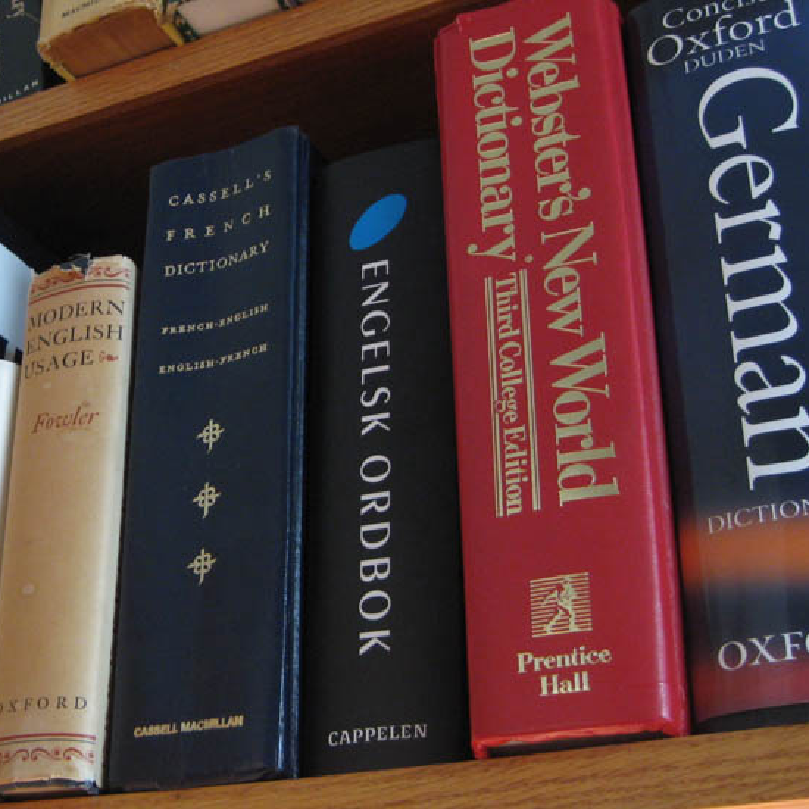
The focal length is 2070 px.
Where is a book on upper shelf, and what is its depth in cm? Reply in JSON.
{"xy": [215, 475], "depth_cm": 71.1}
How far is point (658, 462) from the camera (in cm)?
63.8
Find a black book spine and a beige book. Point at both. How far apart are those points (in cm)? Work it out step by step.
Black book spine: pixel (381, 475), depth: about 69.7 cm
Beige book: pixel (63, 534), depth: about 71.7 cm
Gap in the image plane: about 11.1 cm
Depth gap = 71.7 - 69.7 = 2.0 cm
Distance = sqrt(gap in the image plane^2 + depth gap^2) = sqrt(11.1^2 + 2.0^2) = 11.3 cm
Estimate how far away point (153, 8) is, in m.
0.795
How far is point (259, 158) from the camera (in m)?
0.767
